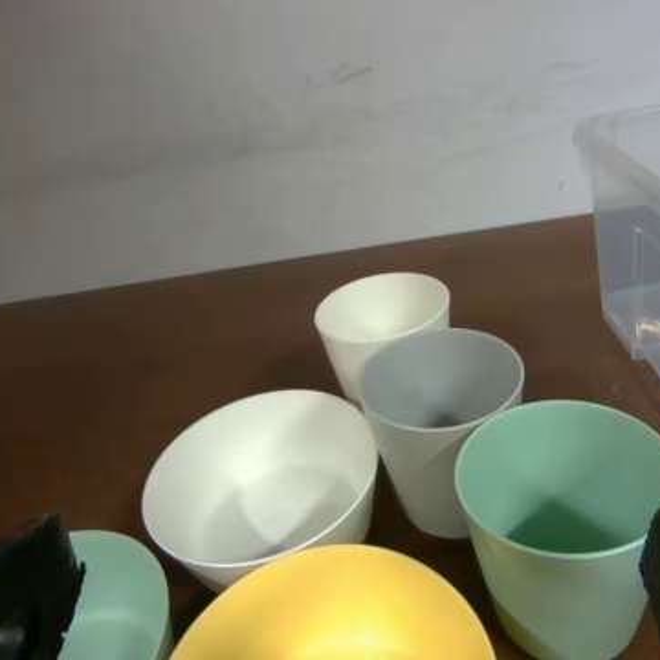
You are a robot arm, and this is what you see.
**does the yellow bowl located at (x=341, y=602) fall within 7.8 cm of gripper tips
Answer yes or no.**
No

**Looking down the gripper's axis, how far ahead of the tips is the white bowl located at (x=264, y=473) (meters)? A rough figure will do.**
0.21 m

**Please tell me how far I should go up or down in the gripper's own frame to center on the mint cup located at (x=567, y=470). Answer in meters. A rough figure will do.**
0.09 m down

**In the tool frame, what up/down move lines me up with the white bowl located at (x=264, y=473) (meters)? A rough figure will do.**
0.16 m down

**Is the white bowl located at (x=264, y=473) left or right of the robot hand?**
Left

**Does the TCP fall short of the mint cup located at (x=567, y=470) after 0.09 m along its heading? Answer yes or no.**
Yes

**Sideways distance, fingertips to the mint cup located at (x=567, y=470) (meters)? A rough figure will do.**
0.09 m to the right

